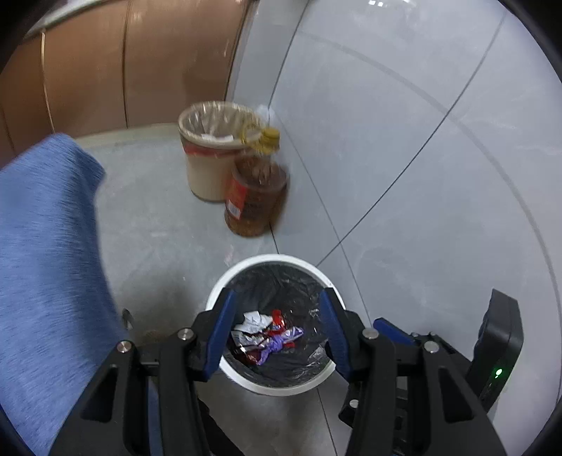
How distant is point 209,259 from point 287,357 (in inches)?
14.62

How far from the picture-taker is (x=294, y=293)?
0.44 m

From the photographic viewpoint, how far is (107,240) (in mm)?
541

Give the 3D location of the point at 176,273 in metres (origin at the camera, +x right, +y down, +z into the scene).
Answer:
(-0.297, 0.107, 0.575)

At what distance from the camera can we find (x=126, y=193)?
2.127 ft

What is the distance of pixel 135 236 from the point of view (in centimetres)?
58.4

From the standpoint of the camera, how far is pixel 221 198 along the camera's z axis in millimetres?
718

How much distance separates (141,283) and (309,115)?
2.092 ft

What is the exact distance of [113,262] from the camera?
0.52m

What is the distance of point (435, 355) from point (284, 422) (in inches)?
22.66

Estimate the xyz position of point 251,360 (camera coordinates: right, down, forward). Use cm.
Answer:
(-5.9, 27.8, 42.3)

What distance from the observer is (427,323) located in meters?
0.22

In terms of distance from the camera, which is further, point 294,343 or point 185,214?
point 185,214

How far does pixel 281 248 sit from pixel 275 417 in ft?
1.70

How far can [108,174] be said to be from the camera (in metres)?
0.66

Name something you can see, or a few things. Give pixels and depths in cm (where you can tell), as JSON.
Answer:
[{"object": "white-rimmed bin", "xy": [246, 268], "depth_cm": 36.3}, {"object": "purple wrapper", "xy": [281, 341], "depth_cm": 45.6}, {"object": "blue cloth", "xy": [45, 245]}, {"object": "beige bin", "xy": [210, 165], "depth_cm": 58.0}]

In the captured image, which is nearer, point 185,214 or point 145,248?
point 145,248

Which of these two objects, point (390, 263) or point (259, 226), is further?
point (259, 226)
